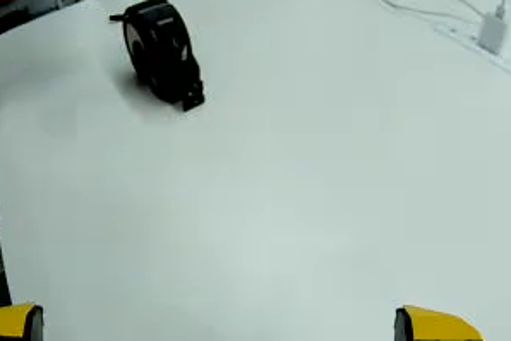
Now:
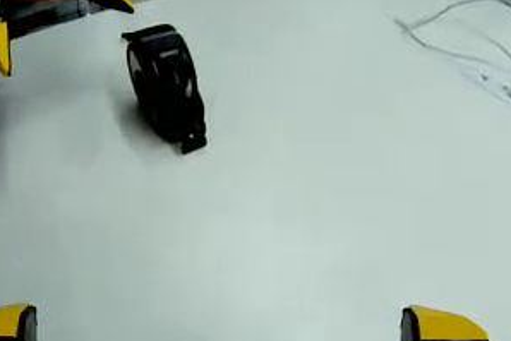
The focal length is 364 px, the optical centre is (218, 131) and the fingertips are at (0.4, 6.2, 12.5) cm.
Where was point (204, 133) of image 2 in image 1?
[202, 91]
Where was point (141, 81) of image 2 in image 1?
[139, 50]
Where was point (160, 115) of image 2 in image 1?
[158, 80]
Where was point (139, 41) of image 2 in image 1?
[136, 14]
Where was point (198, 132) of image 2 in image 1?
[196, 91]
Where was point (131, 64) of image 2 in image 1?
[128, 36]
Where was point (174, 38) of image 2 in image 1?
[168, 8]
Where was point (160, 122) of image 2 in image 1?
[159, 85]
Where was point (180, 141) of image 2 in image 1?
[180, 100]
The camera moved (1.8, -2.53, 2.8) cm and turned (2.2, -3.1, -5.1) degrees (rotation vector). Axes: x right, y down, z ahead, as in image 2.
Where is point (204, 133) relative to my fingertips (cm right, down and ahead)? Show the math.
Match in image 1: (202, 91)
Lens distortion: small
With the camera's turn undone = (202, 91) rotated by (-2.2, 3.1, 5.1) degrees = (225, 105)
Disparity in y = 105 - 133 = -28 px
Pixels from centre = 105 - 131 = -26 px
Depth = (focal length * move down - pixels from centre * move ahead) / disparity = (364 * (-2.53) - (-26) * 2.8) / (-28) = (-920.92 - (-72.8)) / (-28) = -848.12 / (-28) = 30.3 cm
Right of the camera = (x - centre x) * depth / focal length = (204 - 218) * 30.3 / 364 = -1.2 cm
Down from the camera = (y - centre y) * depth / focal length = (133 - 131) * 30.3 / 364 = 0.2 cm
From the fingertips = (right, down, depth) - fingertips = (-1.2, 0.2, 30.3) - (0.4, 6.2, 12.5) = (-1.6, -6.0, 17.8) cm
Between the fingers? no
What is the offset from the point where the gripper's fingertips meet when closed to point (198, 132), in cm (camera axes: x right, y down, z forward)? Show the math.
Match in image 1: (196, 91)
Lens distortion: small
With the camera's turn undone = (196, 91) rotated by (-2.2, 3.1, 5.1) degrees = (219, 104)
Disparity in y = 104 - 132 = -28 px
Pixels from centre = 104 - 131 = -27 px
Depth = (focal length * move down - pixels from centre * move ahead) / disparity = (364 * (-2.53) - (-27) * 2.8) / (-28) = (-920.92 - (-75.6)) / (-28) = -845.32 / (-28) = 30.2 cm
Right of the camera = (x - centre x) * depth / focal length = (198 - 218) * 30.2 / 364 = -1.7 cm
Down from the camera = (y - centre y) * depth / focal length = (132 - 131) * 30.2 / 364 = 0.1 cm
From the fingertips = (right, down, depth) - fingertips = (-1.7, 0.1, 30.2) - (0.4, 6.2, 12.5) = (-2.1, -6.1, 17.7) cm
Between the fingers? no
